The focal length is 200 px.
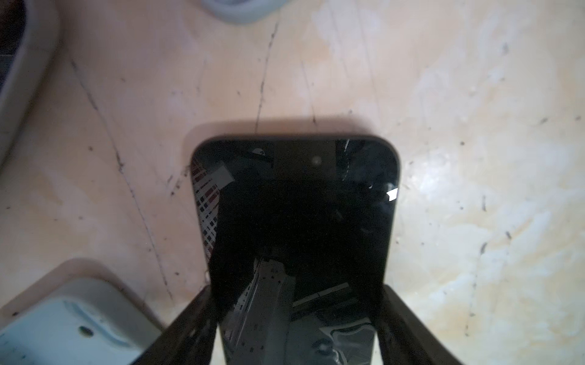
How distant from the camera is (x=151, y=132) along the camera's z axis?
0.243 ft

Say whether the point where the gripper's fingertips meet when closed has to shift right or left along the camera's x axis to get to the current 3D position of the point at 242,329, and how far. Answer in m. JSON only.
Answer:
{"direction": "left", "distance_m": 0.023}

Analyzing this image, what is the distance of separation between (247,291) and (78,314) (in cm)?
8.5

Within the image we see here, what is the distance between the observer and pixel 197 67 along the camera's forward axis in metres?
0.07

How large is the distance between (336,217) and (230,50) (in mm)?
62

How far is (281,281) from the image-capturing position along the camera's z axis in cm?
8.1

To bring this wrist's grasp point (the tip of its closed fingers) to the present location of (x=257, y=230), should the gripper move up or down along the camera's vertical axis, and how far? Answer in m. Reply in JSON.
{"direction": "up", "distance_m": 0.034}

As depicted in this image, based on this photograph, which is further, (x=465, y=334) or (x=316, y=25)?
(x=465, y=334)

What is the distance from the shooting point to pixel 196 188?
7.1 cm

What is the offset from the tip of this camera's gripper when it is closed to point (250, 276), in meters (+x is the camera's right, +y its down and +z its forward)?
(-0.017, -0.015, -0.013)

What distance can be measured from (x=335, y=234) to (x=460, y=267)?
66mm

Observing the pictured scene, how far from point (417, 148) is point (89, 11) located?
0.379ft

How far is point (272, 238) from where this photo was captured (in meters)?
0.07

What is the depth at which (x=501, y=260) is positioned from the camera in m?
0.09

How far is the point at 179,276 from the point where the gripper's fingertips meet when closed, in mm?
54

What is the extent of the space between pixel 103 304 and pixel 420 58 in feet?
0.51

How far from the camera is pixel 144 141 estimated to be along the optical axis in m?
0.07

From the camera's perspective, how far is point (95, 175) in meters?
0.08

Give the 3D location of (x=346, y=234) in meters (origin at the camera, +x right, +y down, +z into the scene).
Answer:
(0.018, 0.018, 0.074)

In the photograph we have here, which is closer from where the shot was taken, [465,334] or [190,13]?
[190,13]

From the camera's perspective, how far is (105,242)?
0.09 metres

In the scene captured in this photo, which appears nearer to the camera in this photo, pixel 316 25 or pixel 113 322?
pixel 316 25

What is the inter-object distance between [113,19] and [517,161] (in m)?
0.15

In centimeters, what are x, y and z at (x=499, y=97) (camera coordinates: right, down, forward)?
(7.0, -2.7, 7.1)

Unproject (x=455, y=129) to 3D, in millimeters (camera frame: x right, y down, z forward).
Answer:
(57, -17, 74)
